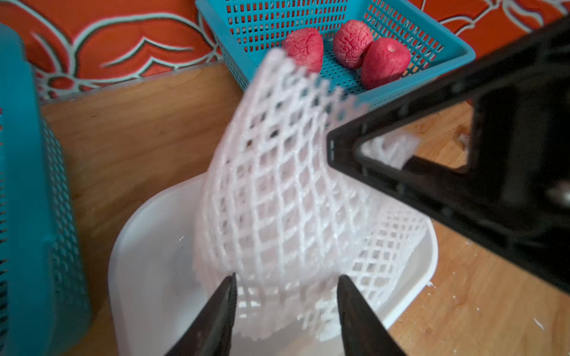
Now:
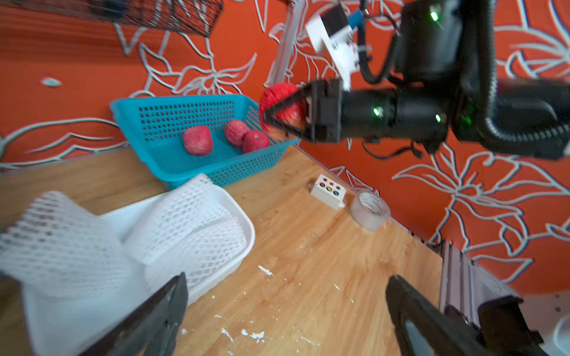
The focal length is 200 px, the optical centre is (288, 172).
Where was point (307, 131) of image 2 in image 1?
moved
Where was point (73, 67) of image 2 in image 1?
out of view
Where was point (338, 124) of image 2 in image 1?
moved
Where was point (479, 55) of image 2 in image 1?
moved
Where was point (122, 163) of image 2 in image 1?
[208, 86]
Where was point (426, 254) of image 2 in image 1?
out of view
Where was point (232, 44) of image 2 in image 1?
out of view
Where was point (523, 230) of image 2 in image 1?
out of view
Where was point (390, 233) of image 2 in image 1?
out of view
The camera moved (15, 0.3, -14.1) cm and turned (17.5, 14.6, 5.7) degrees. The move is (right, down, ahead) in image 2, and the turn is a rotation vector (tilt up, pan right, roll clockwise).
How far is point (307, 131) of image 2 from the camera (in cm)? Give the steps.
Match in image 1: it moved, so can't triangulate
Estimated depth ~ 24.1 cm
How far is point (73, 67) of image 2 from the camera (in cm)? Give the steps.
Match in image 1: out of view, so can't triangulate
Estimated depth ~ 36.2 cm
